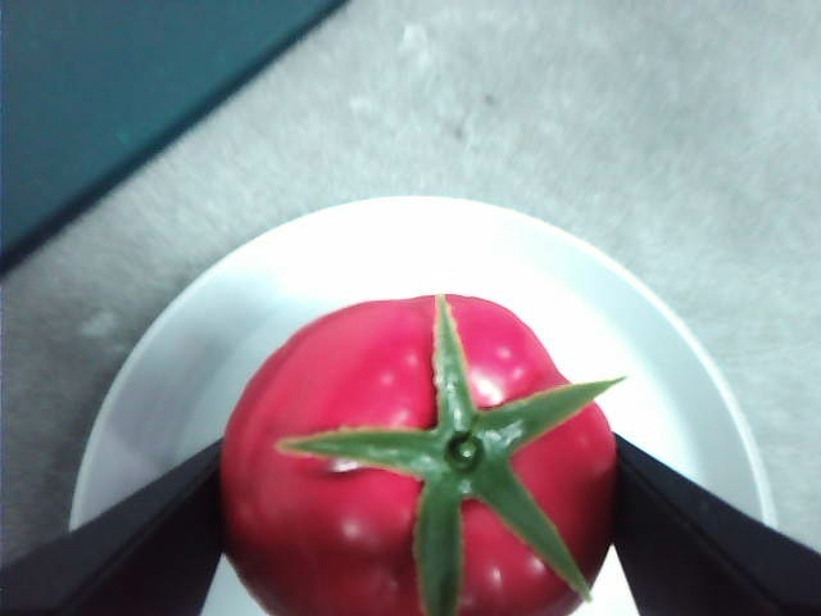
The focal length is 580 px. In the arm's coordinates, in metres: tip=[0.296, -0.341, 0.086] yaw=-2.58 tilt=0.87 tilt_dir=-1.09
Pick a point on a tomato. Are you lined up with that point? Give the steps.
Tomato: at (331, 531)
Spot straight below the gripper: (424, 448)
Gap right in the image ≈ -0.017 m
Gap up in the image ≈ -0.019 m
Image right, in the arm's axes = (cos(yaw), sin(yaw)) = (cos(-2.58), sin(-2.58)) = (-0.846, -0.533)
Image up, in the arm's axes = (-sin(yaw), cos(yaw)) = (0.533, -0.846)
Move = gap right × image right + gap up × image up = -0.017 × (-0.846, -0.533) + (-0.019) × (0.533, -0.846) = (0.004, 0.025) m
Goal = tip + move = (0.296, -0.341) + (0.004, 0.025) = (0.300, -0.316) m
Length of the move = √(0.004² + 0.025²) = 0.025 m
Lined up (within 0.02 m)? 0.025 ≥ 0.02, so no
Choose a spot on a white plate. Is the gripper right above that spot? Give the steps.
White plate: at (398, 247)
Spot straight below the gripper: (424, 448)
Gap right in the image ≈ -0.004 m
Gap up in the image ≈ 0.082 m
Image right, in the arm's axes = (cos(yaw), sin(yaw)) = (cos(-2.58), sin(-2.58)) = (-0.846, -0.533)
Image up, in the arm's axes = (-sin(yaw), cos(yaw)) = (0.533, -0.846)
Move = gap right × image right + gap up × image up = -0.004 × (-0.846, -0.533) + 0.082 × (0.533, -0.846) = (0.047, -0.067) m
Goal = tip + move = (0.296, -0.341) + (0.047, -0.067) = (0.343, -0.408) m
Length of the move = √(0.047² + (-0.067)²) = 0.082 m
Lined up (within 0.02 m)? 0.082 ≥ 0.02, so no
